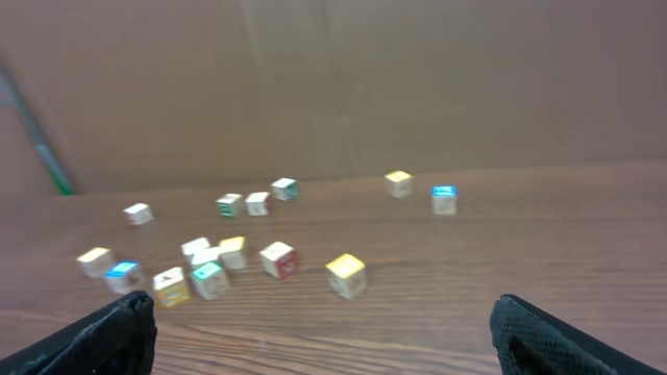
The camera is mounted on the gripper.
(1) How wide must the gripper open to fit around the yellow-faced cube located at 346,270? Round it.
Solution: About 4 cm
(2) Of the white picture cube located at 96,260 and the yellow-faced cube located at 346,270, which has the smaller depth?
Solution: The yellow-faced cube
